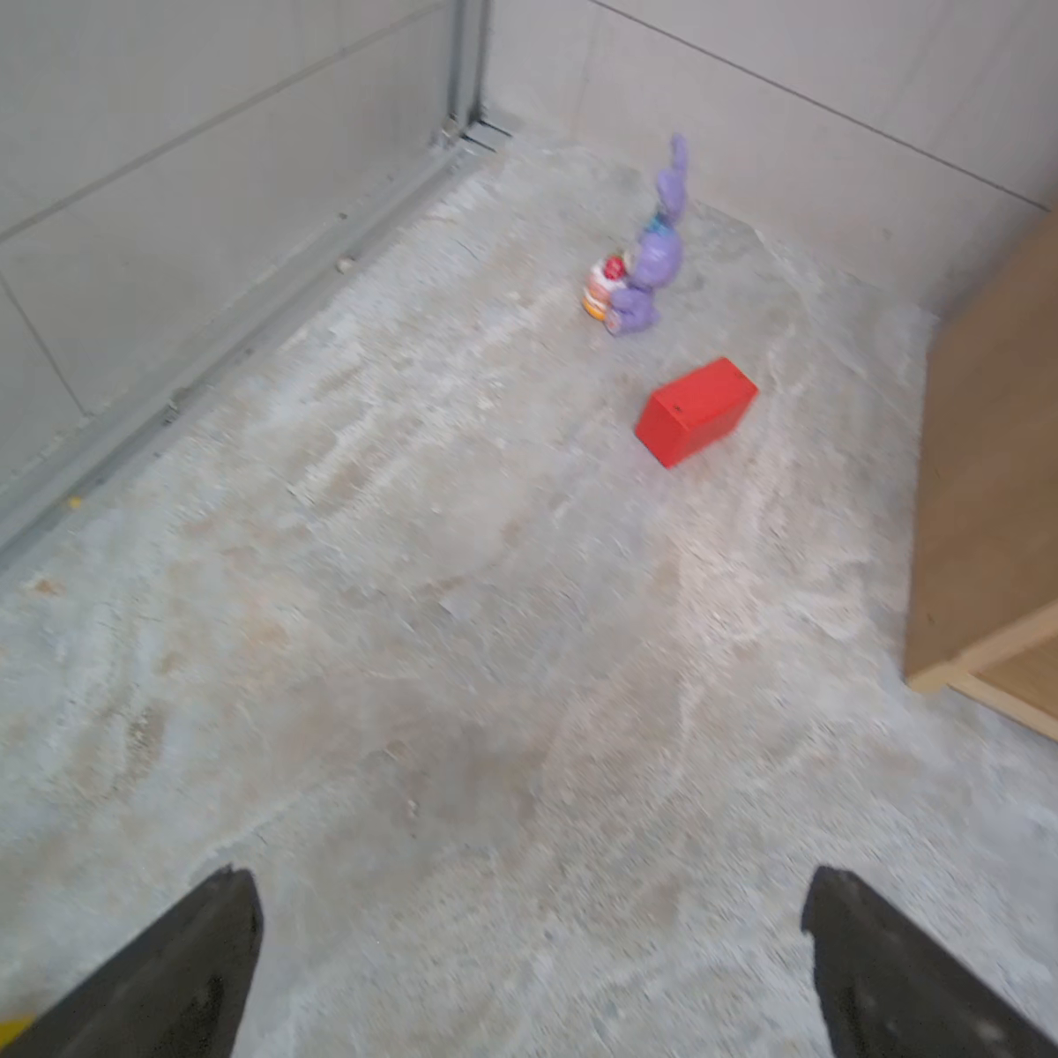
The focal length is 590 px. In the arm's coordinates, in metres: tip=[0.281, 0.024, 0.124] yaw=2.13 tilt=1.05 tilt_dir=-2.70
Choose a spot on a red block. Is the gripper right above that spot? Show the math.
Red block: at (696, 406)
Where the gripper would land: (464, 924)
Gap right in the image ≈ 0.098 m
Gap up in the image ≈ 0.206 m
Image right, in the arm's axes = (cos(yaw), sin(yaw)) = (cos(2.13), sin(2.13)) = (-0.531, 0.848)
Image up, in the arm's axes = (-sin(yaw), cos(yaw)) = (-0.848, -0.531)
Move = gap right × image right + gap up × image up = 0.098 × (-0.531, 0.848) + 0.206 × (-0.848, -0.531) = (-0.227, -0.026) m
Goal = tip + move = (0.281, 0.024) + (-0.227, -0.026) = (0.054, -0.002) m
Length of the move = √((-0.227)² + (-0.026)²) = 0.228 m
Lined up (within 0.02 m)? 0.228 ≥ 0.02, so no
